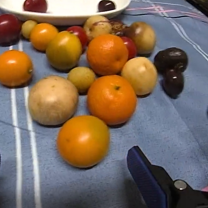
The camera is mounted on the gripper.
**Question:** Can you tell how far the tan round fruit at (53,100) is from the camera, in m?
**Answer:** Approximately 0.134m.

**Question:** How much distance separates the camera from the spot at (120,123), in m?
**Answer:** Approximately 0.155m.

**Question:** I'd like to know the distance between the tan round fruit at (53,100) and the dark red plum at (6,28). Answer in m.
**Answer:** Approximately 0.133m.

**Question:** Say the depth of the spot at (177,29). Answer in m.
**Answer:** Approximately 0.318m.

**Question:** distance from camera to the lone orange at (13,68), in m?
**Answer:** Approximately 0.147m.

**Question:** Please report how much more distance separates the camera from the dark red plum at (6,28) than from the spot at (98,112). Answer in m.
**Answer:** Approximately 0.040m.

